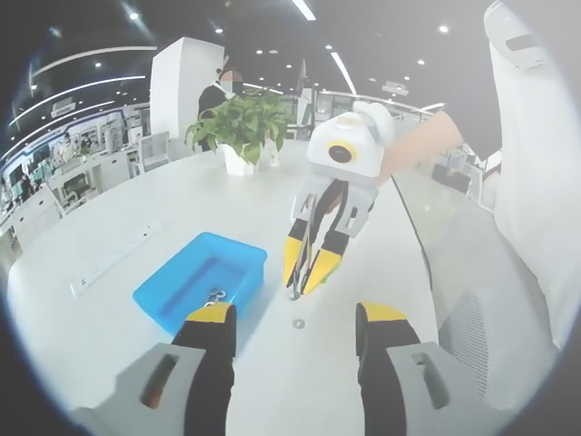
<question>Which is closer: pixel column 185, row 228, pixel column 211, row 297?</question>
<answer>pixel column 211, row 297</answer>
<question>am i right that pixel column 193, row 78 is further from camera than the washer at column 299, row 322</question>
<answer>yes</answer>
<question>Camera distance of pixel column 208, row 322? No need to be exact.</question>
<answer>81 millimetres</answer>
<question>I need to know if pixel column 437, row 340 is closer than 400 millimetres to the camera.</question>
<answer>yes</answer>
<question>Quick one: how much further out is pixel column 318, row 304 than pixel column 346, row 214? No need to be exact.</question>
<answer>60 millimetres</answer>
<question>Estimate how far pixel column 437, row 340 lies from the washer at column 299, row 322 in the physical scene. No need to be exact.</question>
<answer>208 millimetres</answer>
